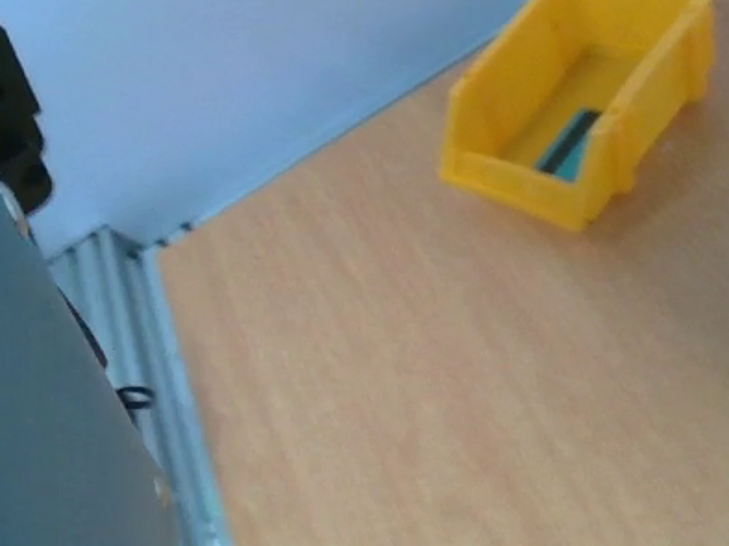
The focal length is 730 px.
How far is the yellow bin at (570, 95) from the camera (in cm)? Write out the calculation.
Physical span ≈ 13.0 cm
Edge pixels: (513, 20), (658, 134)
Span in the image = √((658 − 513)² + (134 − 20)²) = 184 px
Distance = focal length × physical span ÷ span in the image = 730 × 13.0 ÷ 184 = 51.6 cm
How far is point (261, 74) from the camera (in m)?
0.665
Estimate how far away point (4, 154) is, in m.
0.194
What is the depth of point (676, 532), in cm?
38.0
